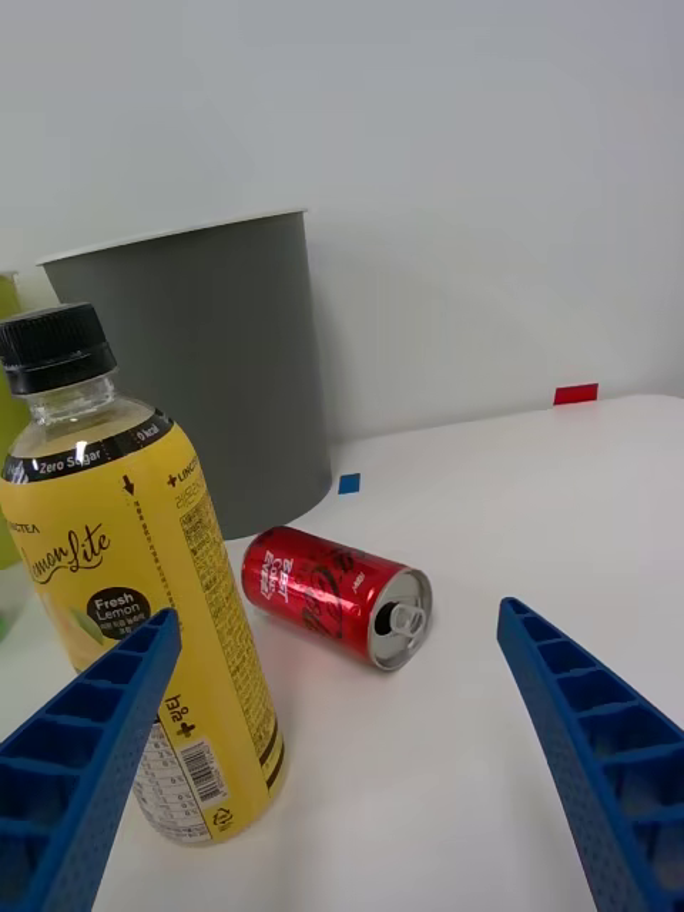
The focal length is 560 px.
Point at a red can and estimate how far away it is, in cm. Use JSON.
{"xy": [381, 613], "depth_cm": 27.7}
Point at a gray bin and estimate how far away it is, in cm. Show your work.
Position in the image: (228, 334)
Opposite edges: (170, 234), (227, 536)
Apparent size = sqrt((227 - 170)^2 + (536 - 234)^2) = 307 px
Real size ≈ 22.7 cm
Depth = focal length * real size / apparent size = 560 * 22.7 / 307 = 41.4 cm
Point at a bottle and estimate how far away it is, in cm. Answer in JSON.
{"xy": [107, 515], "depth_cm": 16.1}
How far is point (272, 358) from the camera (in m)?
0.407
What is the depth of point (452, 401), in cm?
58.5
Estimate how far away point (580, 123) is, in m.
0.477
